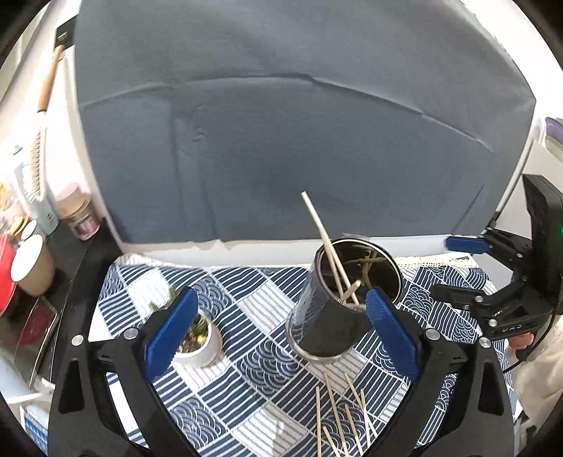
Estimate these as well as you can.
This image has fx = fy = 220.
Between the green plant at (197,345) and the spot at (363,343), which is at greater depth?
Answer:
spot at (363,343)
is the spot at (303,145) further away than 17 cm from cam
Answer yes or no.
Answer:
Yes
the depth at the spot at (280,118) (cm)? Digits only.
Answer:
28.0
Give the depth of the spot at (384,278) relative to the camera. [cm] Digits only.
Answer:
24.0
